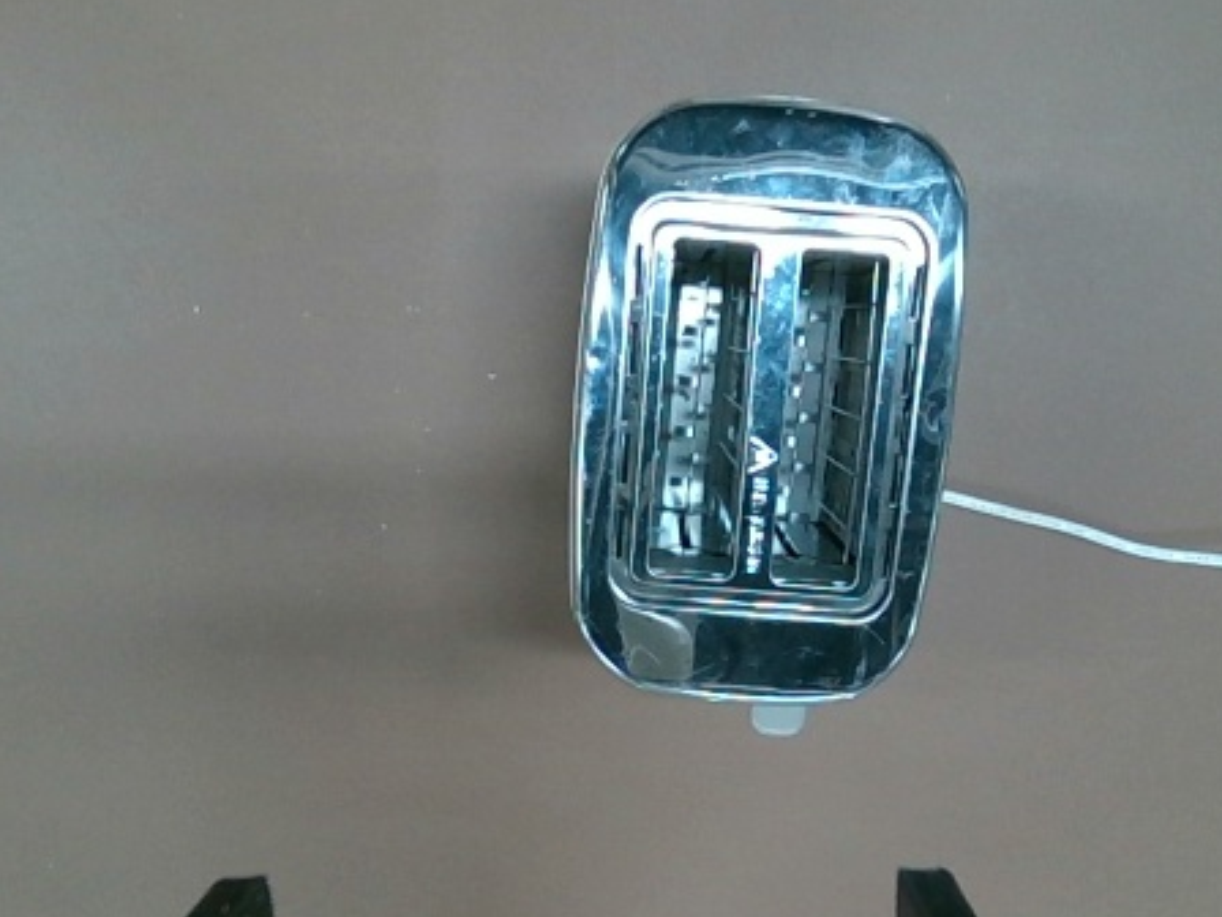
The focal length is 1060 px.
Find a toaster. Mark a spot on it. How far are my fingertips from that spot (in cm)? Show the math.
Where the fingertips would meet: pixel (586, 891), depth ≈ 16.4 cm
Toaster: pixel (773, 394), depth ≈ 43.3 cm
Ahead = object depth − fingertip depth = 43.3 − 16.4 = 26.9 cm
Right of the fingertips ≈ 5.9 cm
Down from the fingertips ≈ -10.6 cm
Distance = √(ahead² + right² + down²) = √(26.9² + 5.9² + (-10.6)²) = 29.5 cm
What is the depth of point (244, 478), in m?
0.62
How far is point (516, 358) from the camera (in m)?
0.61
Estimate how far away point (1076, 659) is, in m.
0.64
